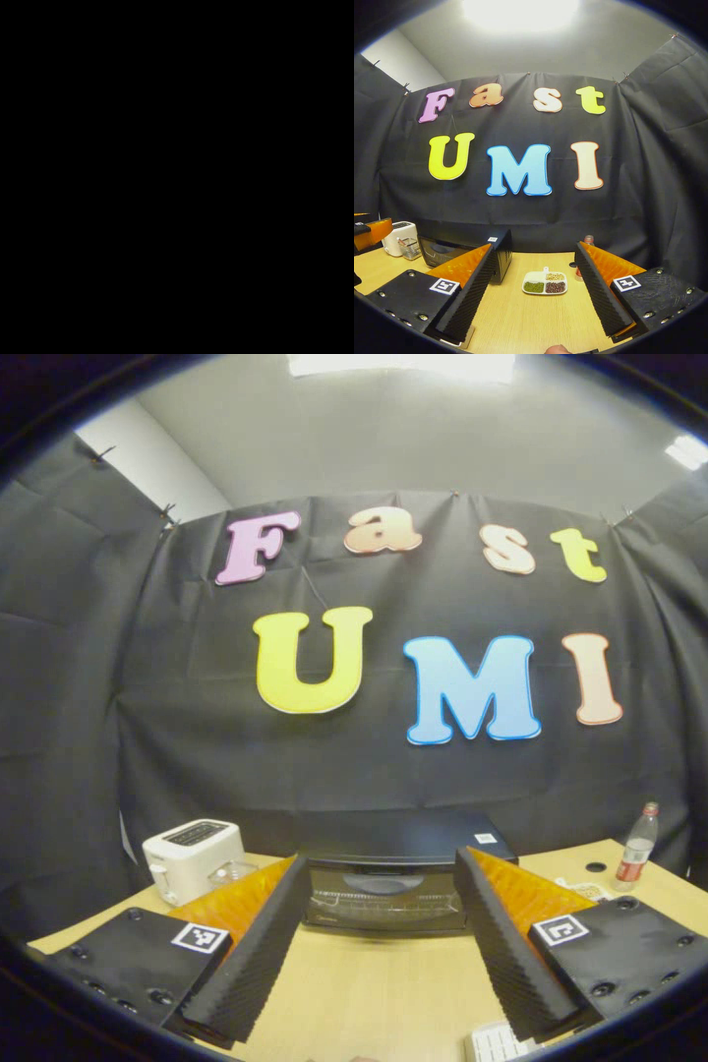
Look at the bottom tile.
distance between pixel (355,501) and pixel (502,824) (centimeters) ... 140.0
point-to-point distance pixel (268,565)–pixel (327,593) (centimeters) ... 28.4
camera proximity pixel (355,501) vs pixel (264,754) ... pixel (264,754)
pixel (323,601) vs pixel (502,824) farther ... pixel (323,601)
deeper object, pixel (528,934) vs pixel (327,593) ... pixel (327,593)
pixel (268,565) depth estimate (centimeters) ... 97.9
